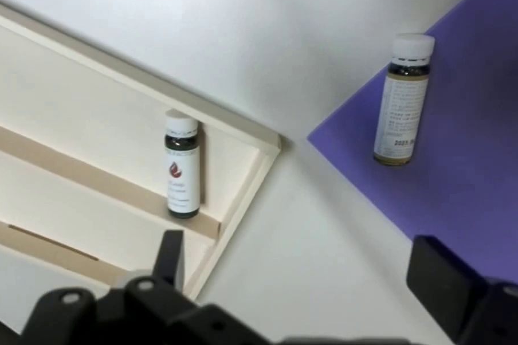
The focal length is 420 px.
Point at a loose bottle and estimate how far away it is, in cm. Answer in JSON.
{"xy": [401, 109], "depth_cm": 26.2}
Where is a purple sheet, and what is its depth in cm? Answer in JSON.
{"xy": [470, 231], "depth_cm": 31.8}
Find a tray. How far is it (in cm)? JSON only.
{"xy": [70, 111], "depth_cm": 29.7}
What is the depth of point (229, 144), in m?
0.297
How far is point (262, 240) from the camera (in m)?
0.342
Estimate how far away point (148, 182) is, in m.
0.320
